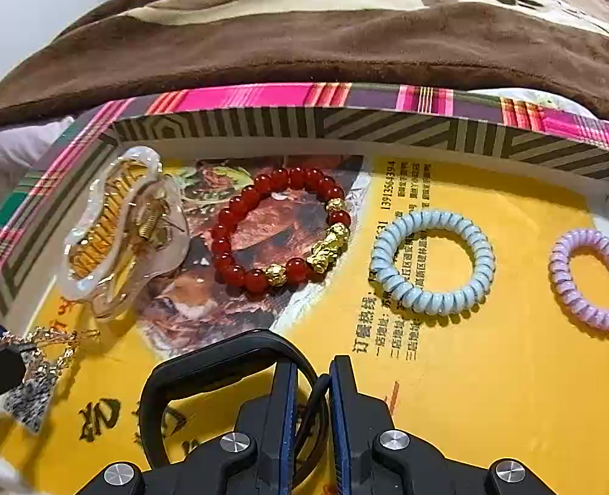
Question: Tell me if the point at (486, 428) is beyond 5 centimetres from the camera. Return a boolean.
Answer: true

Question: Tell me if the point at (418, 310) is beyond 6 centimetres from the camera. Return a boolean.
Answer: true

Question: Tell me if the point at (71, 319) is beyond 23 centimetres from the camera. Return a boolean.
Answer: false

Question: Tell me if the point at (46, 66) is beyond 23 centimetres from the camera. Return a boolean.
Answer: true

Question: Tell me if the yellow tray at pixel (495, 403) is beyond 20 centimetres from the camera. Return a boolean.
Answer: false

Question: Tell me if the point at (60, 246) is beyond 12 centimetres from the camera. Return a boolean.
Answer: true

